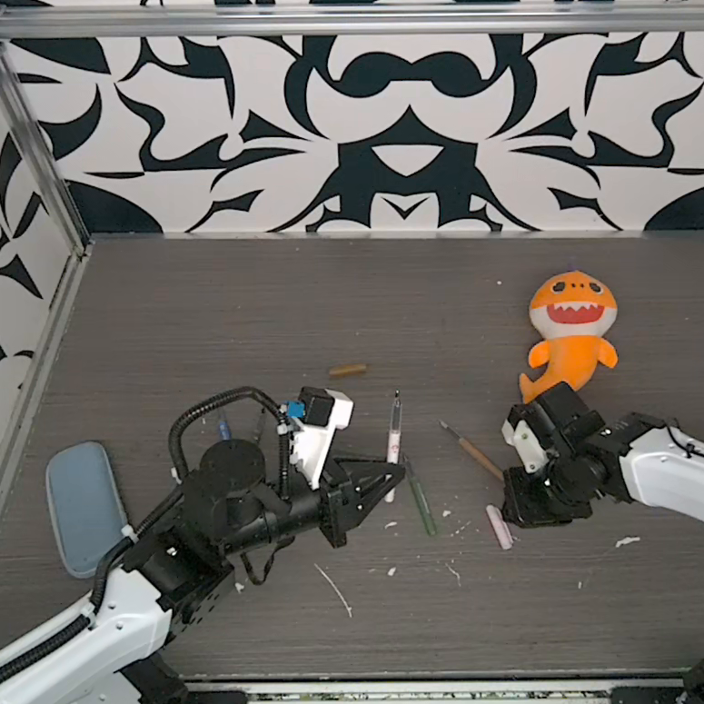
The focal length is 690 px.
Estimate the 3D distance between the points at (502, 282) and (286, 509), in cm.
66.3
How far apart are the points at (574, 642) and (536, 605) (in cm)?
5.7
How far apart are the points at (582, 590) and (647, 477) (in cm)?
30.7
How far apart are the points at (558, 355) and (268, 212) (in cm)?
58.1
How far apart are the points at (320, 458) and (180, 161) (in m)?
0.691
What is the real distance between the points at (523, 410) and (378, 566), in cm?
28.4
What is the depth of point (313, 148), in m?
1.165
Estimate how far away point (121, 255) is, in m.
1.248
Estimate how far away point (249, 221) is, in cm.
126.5
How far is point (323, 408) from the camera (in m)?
0.664
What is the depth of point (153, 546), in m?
0.604
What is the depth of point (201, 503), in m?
0.572
